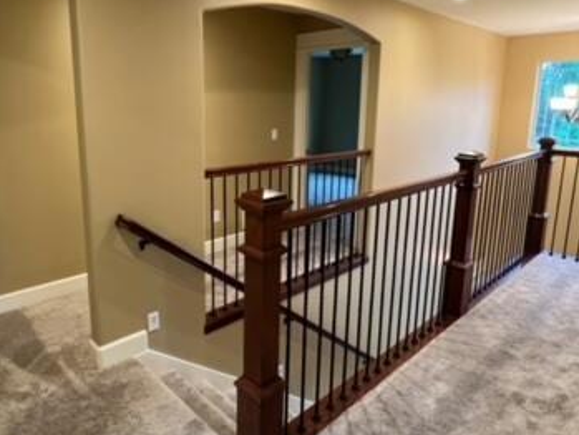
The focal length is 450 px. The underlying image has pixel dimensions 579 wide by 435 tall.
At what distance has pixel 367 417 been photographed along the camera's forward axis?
7.40 ft

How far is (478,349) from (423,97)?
3.01 meters

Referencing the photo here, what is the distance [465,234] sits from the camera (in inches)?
121

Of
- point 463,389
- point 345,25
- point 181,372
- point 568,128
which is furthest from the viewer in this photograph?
point 568,128

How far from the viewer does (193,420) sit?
224 cm

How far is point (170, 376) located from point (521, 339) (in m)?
2.19

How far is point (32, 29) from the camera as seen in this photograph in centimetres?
295

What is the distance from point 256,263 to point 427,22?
4.08 metres

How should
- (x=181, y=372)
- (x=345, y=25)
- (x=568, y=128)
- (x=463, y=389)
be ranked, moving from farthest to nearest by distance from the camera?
(x=568, y=128) > (x=345, y=25) > (x=181, y=372) > (x=463, y=389)

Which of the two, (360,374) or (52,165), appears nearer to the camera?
(360,374)

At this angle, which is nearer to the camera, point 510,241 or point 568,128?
point 510,241

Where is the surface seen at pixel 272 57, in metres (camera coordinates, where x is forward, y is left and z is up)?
(5.03, 0.21, 1.87)

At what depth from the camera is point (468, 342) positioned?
290cm

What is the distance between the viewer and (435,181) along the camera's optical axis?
8.77 feet

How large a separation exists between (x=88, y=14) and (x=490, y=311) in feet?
10.4

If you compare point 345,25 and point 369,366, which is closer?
point 369,366

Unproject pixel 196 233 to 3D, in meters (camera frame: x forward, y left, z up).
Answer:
(2.92, 0.62, -0.09)

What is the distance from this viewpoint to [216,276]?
2820mm

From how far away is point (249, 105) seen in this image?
16.0 feet

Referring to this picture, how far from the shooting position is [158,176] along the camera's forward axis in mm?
2617

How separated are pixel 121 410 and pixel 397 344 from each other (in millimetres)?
1604

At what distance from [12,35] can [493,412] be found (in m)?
3.67

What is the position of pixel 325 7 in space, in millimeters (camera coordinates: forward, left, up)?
(3507, -282, 1705)
